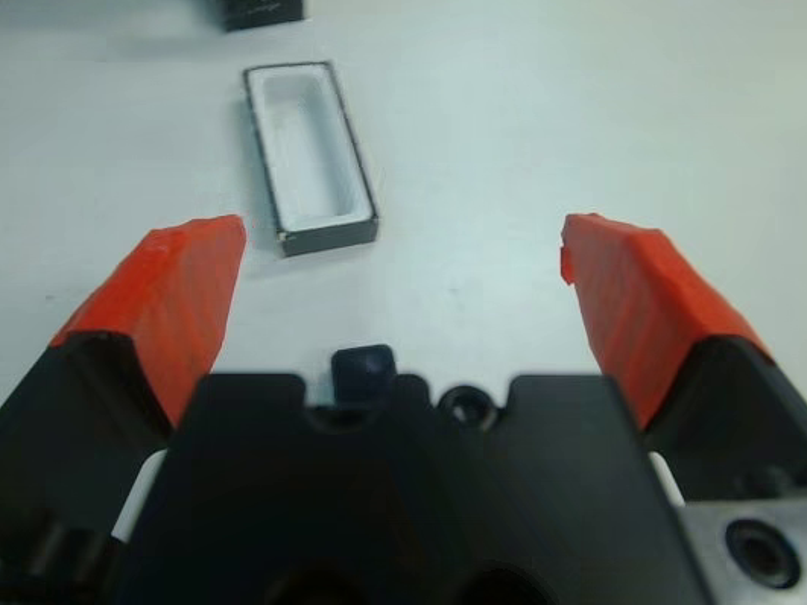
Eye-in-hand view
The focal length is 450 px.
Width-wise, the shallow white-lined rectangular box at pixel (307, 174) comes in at 0.047m.
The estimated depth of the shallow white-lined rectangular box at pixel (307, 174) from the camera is 0.238m.
